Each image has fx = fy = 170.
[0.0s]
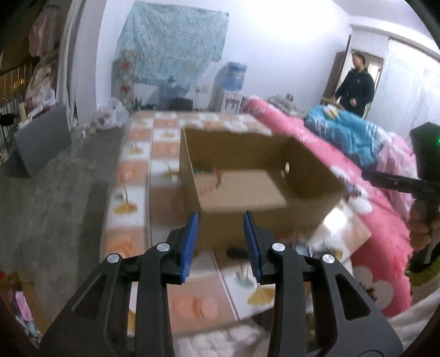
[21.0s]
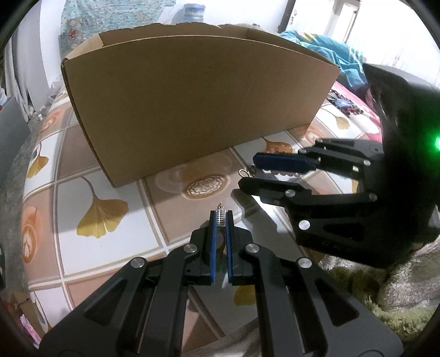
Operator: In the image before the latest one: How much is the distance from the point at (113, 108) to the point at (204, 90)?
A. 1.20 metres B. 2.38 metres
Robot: A. 1.20 metres
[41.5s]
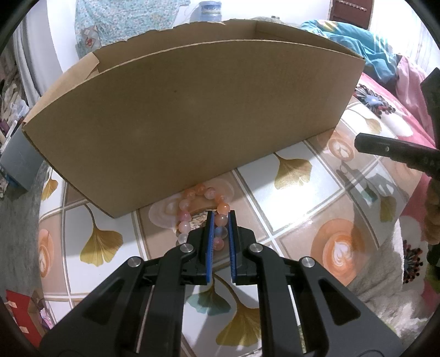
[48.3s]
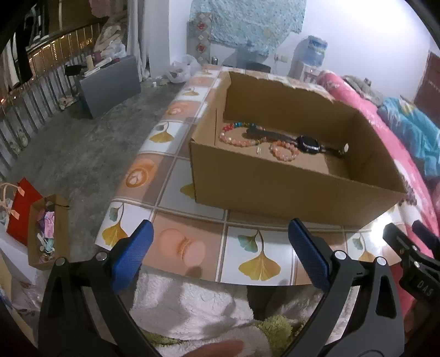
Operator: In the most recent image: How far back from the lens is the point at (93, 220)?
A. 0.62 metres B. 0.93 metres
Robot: A. 0.62 metres
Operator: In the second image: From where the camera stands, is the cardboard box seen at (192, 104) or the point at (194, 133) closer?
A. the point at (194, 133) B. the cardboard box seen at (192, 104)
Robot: B. the cardboard box seen at (192, 104)
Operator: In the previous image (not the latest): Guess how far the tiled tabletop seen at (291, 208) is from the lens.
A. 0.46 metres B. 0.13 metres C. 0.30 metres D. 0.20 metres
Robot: B. 0.13 metres
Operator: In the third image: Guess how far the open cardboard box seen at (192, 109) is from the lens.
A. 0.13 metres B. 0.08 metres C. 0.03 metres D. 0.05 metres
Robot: B. 0.08 metres
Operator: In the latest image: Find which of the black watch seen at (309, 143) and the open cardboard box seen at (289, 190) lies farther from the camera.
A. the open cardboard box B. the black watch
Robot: B. the black watch
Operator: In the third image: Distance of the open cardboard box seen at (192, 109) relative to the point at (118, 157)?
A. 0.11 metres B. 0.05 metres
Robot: B. 0.05 metres
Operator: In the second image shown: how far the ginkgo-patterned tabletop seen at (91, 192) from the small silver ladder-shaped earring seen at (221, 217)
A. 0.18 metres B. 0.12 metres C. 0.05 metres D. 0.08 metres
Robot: B. 0.12 metres
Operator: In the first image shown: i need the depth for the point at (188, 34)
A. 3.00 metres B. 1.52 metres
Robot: B. 1.52 metres
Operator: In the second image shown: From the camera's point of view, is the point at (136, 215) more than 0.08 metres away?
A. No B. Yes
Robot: B. Yes
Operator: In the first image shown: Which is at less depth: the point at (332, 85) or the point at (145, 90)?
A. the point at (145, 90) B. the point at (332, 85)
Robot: A. the point at (145, 90)
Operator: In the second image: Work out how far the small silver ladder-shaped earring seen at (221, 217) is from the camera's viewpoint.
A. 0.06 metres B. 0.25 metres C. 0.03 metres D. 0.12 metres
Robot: D. 0.12 metres
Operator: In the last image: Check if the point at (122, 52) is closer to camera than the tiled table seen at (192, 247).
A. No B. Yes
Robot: A. No
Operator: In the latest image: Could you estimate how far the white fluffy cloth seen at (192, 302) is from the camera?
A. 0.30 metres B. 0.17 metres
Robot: B. 0.17 metres
